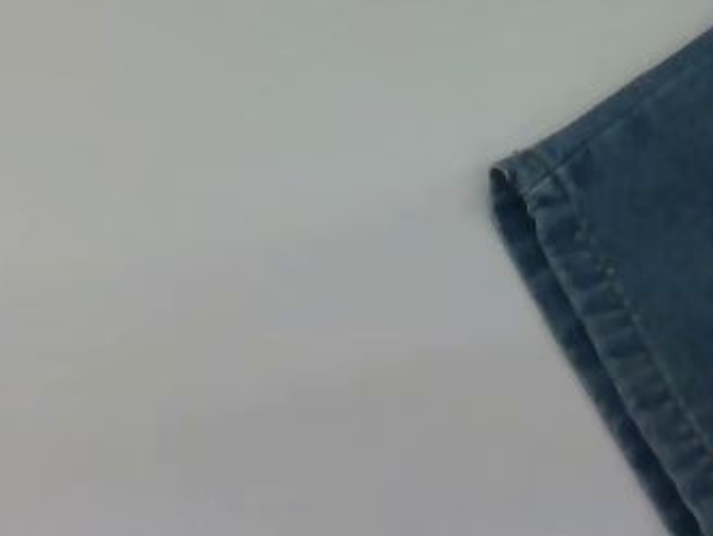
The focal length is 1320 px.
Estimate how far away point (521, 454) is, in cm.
44.6
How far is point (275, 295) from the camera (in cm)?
48.7
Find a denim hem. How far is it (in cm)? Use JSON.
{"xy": [709, 515], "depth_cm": 42.3}
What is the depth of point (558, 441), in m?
0.448
